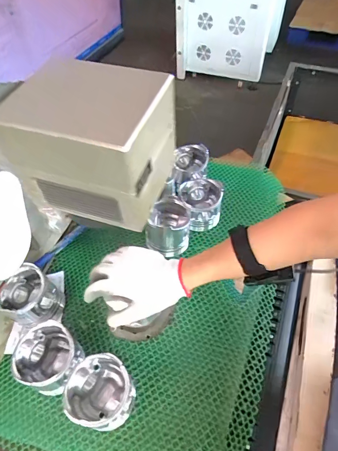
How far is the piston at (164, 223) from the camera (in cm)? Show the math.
Opposite edges: (169, 196), (169, 258)
True span ≈ 12.8 cm
Span in the image = 258 - 196 = 62 px
Focal length ≈ 320 px
Depth = focal length * true span / span in the image = 320 * 12.8 / 62 = 66.1 cm
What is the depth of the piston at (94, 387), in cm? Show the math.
Opposite edges: (100, 353), (100, 431)
True span ≈ 11.5 cm
Span in the image = 431 - 353 = 78 px
Depth = focal length * true span / span in the image = 320 * 11.5 / 78 = 47.2 cm
